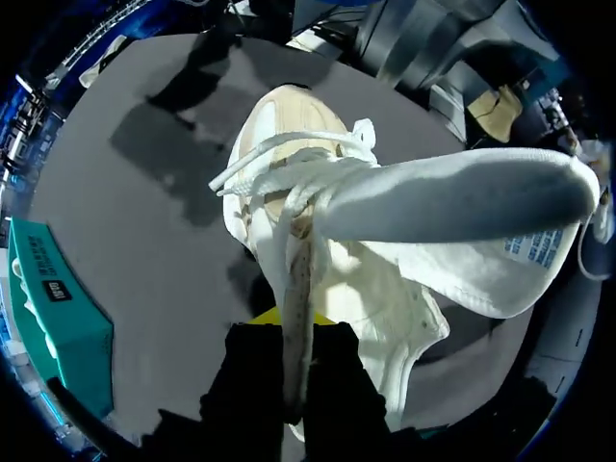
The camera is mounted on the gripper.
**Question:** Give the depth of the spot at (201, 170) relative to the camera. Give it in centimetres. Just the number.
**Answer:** 24.2

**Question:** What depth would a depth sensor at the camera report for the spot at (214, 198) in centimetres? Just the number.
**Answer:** 24.0

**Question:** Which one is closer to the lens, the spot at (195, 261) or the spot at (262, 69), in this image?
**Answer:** spot at (195, 261)

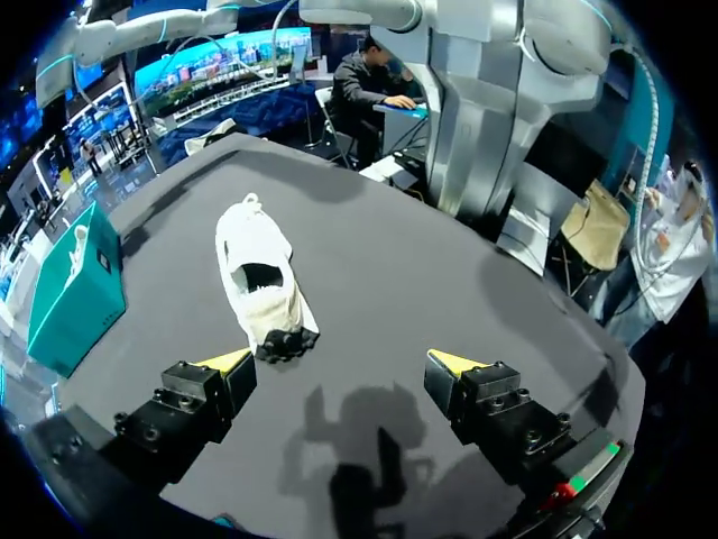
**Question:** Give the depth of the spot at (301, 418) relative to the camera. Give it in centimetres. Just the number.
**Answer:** 23.2

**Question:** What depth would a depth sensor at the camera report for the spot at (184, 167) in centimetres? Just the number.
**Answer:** 65.9

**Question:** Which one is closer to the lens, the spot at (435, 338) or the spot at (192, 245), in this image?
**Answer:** spot at (435, 338)

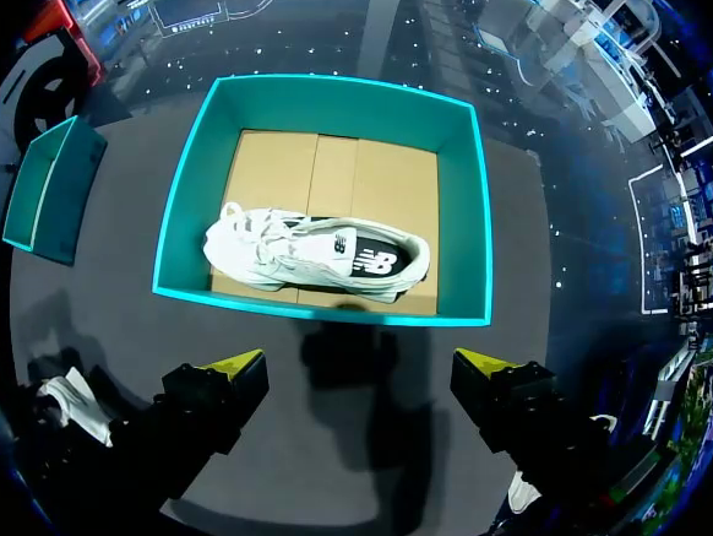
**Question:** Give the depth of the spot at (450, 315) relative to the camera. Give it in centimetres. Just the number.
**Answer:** 34.1

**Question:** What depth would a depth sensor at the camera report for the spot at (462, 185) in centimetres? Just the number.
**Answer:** 32.6

